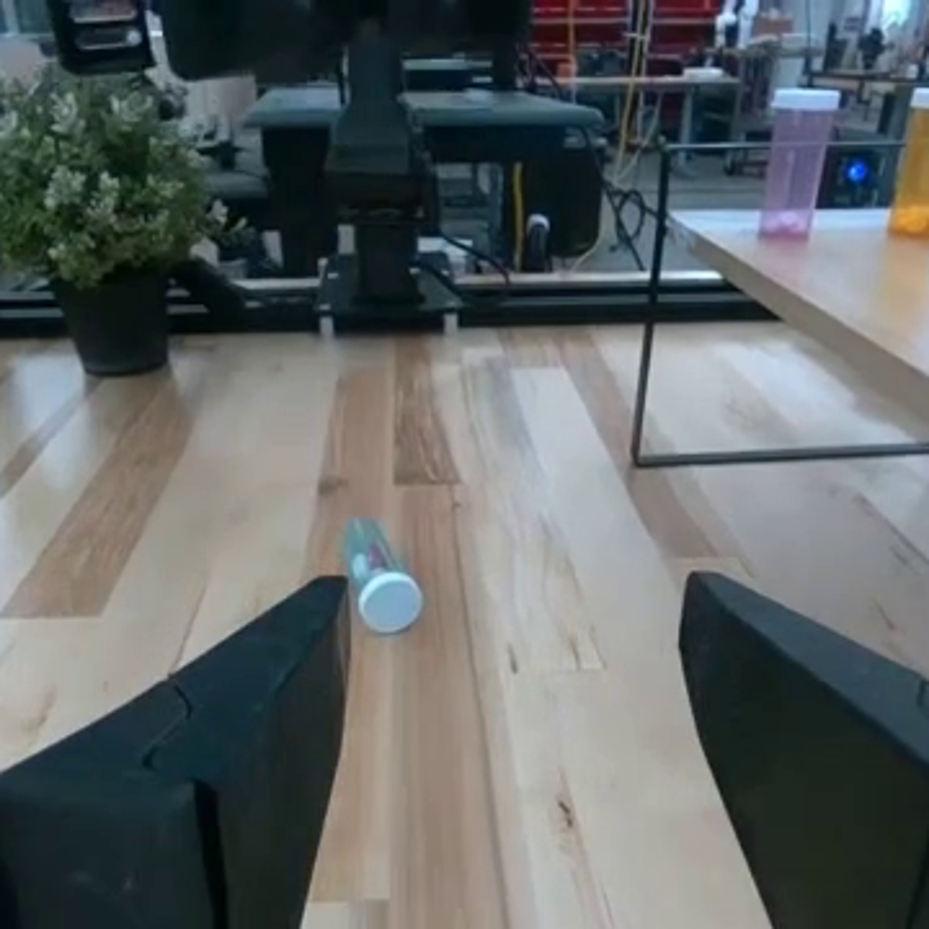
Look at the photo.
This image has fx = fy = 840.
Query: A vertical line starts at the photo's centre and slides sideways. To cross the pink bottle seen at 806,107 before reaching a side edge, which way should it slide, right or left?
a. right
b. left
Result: a.
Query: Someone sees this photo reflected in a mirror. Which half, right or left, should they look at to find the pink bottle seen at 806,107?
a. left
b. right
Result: a.
